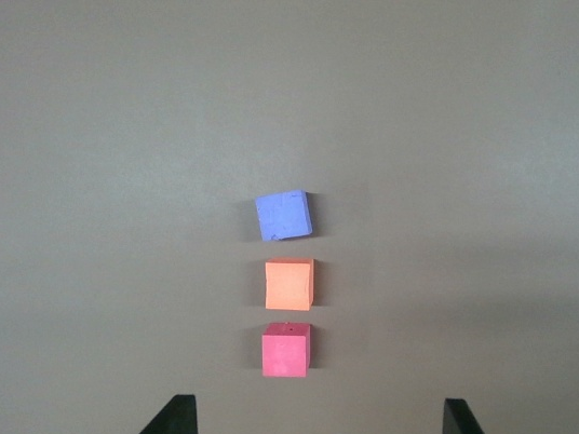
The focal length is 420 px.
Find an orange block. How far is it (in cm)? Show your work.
Position in the image: (290, 274)
Opposite edges: (290, 258), (290, 309)
Apparent span = 309 − 258 = 51 px
Real span ≈ 6.8 cm
Depth = focal length × real span ÷ apparent span = 420 × 6.8 ÷ 51 = 56.0 cm
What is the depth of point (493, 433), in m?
0.65
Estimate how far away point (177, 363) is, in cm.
63.4
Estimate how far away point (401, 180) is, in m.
0.59
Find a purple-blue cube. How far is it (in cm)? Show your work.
Position in the image: (282, 211)
Opposite edges: (259, 220), (308, 211)
Apparent span = √((308 − 259)² + (220 − 211)²) = 50 px
Real span ≈ 6.5 cm
Depth = focal length × real span ÷ apparent span = 420 × 6.5 ÷ 50 = 54.6 cm
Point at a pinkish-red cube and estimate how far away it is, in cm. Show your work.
Position in the image: (284, 339)
Opposite edges: (286, 323), (286, 376)
Apparent span = 376 − 323 = 53 px
Real span ≈ 7.5 cm
Depth = focal length × real span ÷ apparent span = 420 × 7.5 ÷ 53 = 59.4 cm
